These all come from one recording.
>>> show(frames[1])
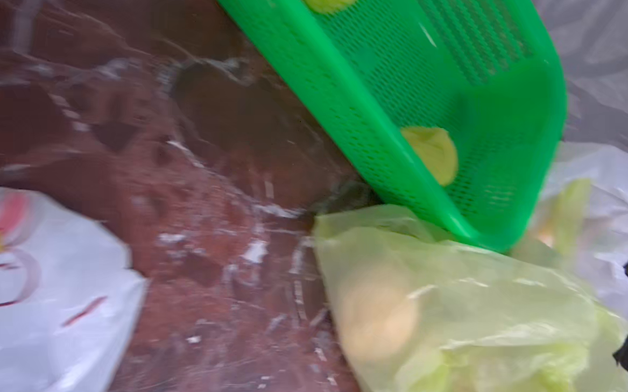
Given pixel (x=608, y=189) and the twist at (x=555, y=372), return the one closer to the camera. The twist at (x=555, y=372).
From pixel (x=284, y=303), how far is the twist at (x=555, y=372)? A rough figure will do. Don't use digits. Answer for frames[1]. Twenty-one centimetres.
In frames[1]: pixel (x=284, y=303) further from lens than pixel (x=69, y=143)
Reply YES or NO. YES.
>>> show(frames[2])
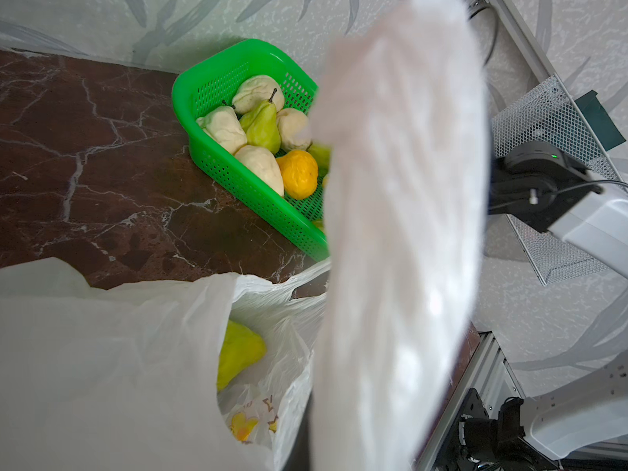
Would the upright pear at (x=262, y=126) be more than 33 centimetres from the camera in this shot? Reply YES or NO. YES.
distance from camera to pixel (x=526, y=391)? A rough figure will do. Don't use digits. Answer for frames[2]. Sixty-nine centimetres.
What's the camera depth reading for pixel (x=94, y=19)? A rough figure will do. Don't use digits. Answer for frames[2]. Thirty-seven centimetres.
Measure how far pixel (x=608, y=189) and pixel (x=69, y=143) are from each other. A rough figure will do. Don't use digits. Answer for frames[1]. Forty-six centimetres.
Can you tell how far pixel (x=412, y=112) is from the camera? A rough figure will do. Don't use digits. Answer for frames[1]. Forty-two centimetres.
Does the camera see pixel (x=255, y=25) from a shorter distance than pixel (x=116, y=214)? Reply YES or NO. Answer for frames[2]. NO.
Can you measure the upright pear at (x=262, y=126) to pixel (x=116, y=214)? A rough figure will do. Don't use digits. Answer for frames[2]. Twenty-two centimetres.
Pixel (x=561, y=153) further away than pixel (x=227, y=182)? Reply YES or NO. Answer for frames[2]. NO.
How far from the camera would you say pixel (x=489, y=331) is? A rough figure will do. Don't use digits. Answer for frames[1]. Twenty-five centimetres.
